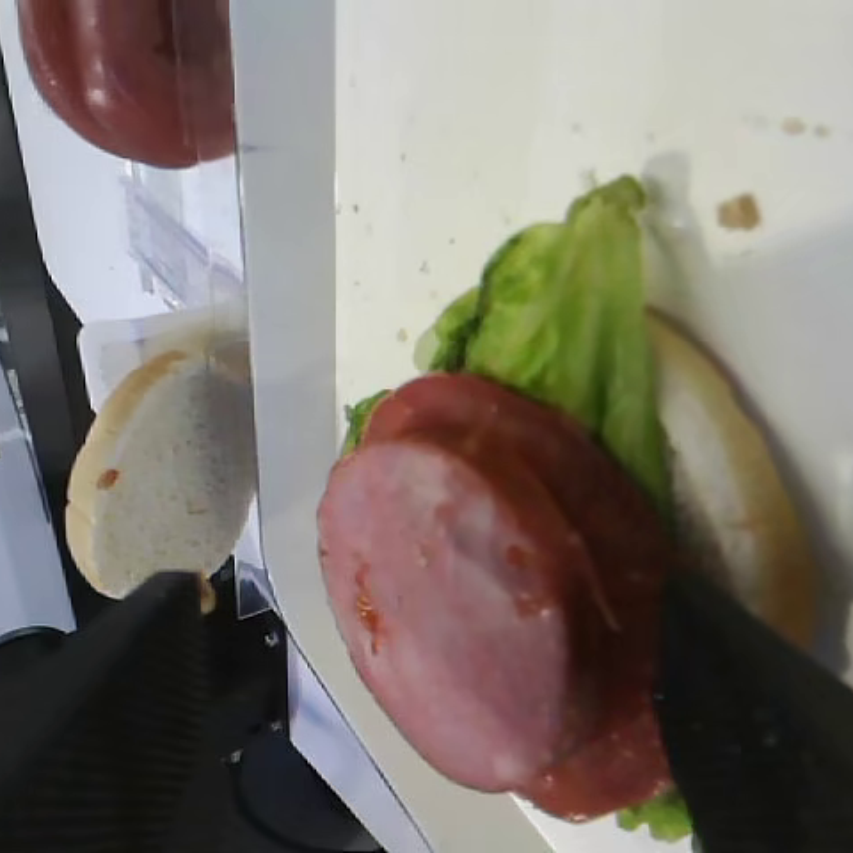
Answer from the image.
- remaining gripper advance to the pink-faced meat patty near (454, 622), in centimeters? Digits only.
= 1.7
